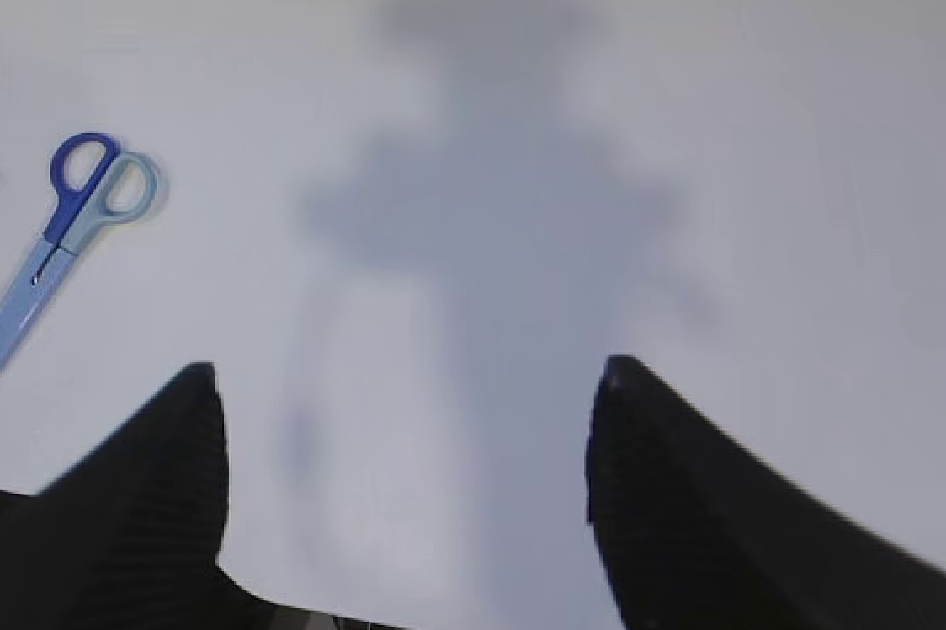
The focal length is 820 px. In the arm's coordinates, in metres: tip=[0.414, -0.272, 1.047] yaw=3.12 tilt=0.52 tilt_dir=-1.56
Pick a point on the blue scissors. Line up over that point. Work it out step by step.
Blue scissors: pixel (83, 214)
Where the gripper would land: (404, 315)
Gap right in the image: about -0.148 m
Gap up in the image: about 0.048 m
Image right, in the arm's axes = (cos(yaw), sin(yaw)) = (cos(3.12), sin(3.12)) = (-1.000, 0.022)
Image up, in the arm's axes = (-sin(yaw), cos(yaw)) = (-0.022, -1.000)
Move = gap right * image right + gap up * image up = -0.148 * (-1.000, 0.022) + 0.048 * (-0.022, -1.000) = (0.147, -0.051) m
Target = tip + move = (0.414, -0.272) + (0.147, -0.051) = (0.561, -0.323) m
Distance to move = sqrt(0.147^2 + (-0.051)^2) = 0.156 m
Lined up already (within 0.02 m)? 0.156 >= 0.02, so no
